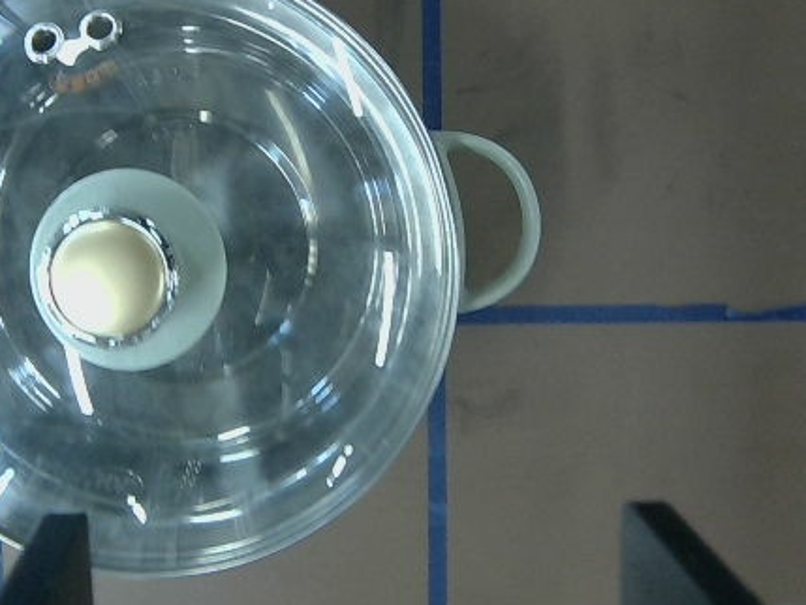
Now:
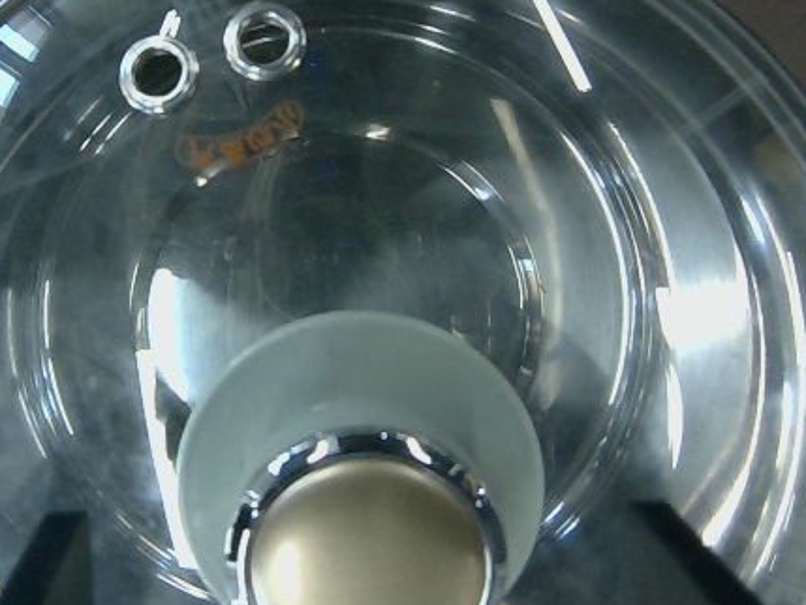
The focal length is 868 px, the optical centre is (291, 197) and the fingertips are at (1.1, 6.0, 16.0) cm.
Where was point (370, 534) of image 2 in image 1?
[114, 255]
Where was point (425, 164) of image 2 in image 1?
[232, 134]
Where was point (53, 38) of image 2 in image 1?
out of view
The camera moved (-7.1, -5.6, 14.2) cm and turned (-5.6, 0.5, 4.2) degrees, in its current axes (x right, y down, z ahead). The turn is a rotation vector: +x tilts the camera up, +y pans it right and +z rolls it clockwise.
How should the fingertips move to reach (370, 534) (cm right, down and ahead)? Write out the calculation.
Match in image 1: (114, 255)
Lens distortion: small
With the camera's turn undone = (114, 255) rotated by (5.6, -0.5, -4.2) degrees = (108, 183)
Shift in y = 183 - 534 = -351 px
Pixels from centre = 183 - 197 = -14 px
Depth = (focal length * move down - pixels from centre * move ahead) / shift = (868 * (-5.6) - (-14) * 14.2) / (-351) = (-4860.8 - (-198.8)) / (-351) = -4662 / (-351) = 13.3 cm
Right of the camera = (x - centre x) * depth / focal length = (370 - 291) * 13.3 / 868 = 1.2 cm
Down from the camera = (y - centre y) * depth / focal length = (534 - 197) * 13.3 / 868 = 5.2 cm
From the fingertips = (right, down, depth) - fingertips = (1.2, 5.2, 13.3) - (1.1, 6.0, 16.0) = (0.1, -0.8, -2.7) cm
Between the fingers? maybe
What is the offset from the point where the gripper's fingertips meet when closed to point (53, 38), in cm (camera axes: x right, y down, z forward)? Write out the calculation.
Match in image 1: out of view, so can't triangulate
Depth by eye ≈ 19.0 cm
Right of the camera = (x - centre x) * depth / focal length = (53 - 291) * 19.0 / 868 = -5.2 cm
Down from the camera = (y - centre y) * depth / focal length = (38 - 197) * 19.0 / 868 = -3.5 cm
From the fingertips = (right, down, depth) - fingertips = (-5.2, -3.5, 19.0) - (1.1, 6.0, 16.0) = (-6.3, -9.5, 3.0) cm
Between the fingers? no
